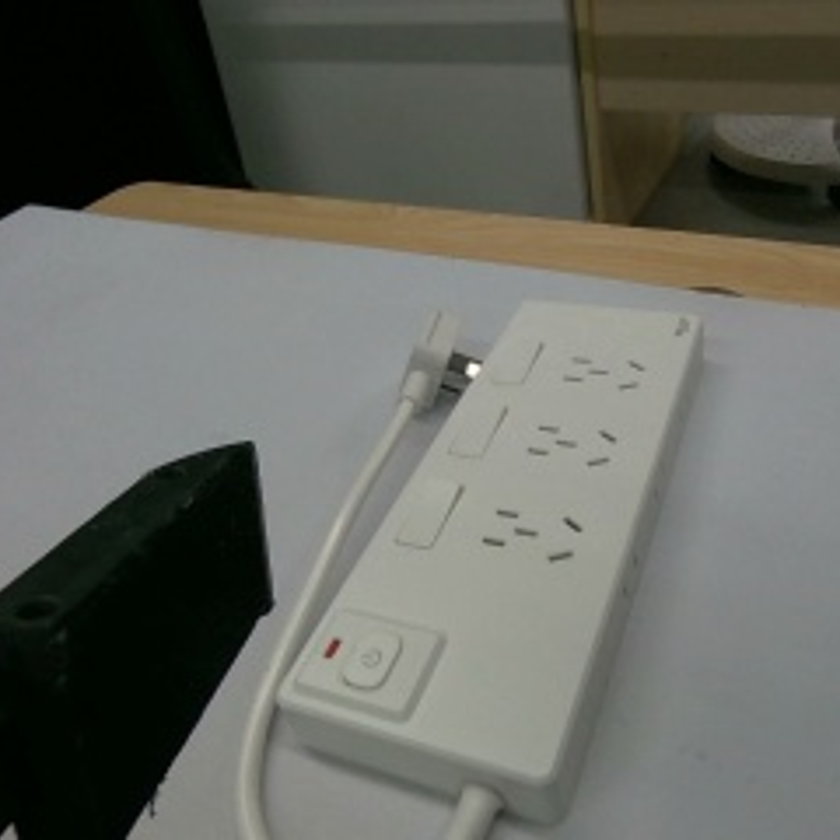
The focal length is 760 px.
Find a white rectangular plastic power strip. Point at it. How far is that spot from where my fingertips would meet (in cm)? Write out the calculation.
Where the fingertips would meet: at (594, 463), depth ≈ 11.2 cm
White rectangular plastic power strip: at (446, 684), depth ≈ 21.4 cm
Forward = object depth - fingertip depth = 21.4 - 11.2 = 10.2 cm
Right of the fingertips ≈ -3.4 cm
Down from the fingertips ≈ 6.8 cm
Distance = √(forward² + right² + down²) = √(10.2² + (-3.4)² + 6.8²) = 12.7 cm
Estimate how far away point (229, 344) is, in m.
0.412
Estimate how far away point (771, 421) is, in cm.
31.6
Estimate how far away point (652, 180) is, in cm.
190.7
